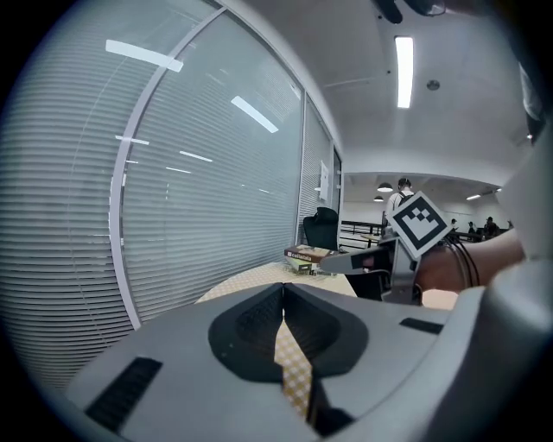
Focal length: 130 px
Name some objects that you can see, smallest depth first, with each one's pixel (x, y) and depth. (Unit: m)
1. brown board game box: [314, 255]; 0.566 m
2. black office chair: [320, 230]; 1.232 m
3. black pendant lamp: [384, 187]; 3.050 m

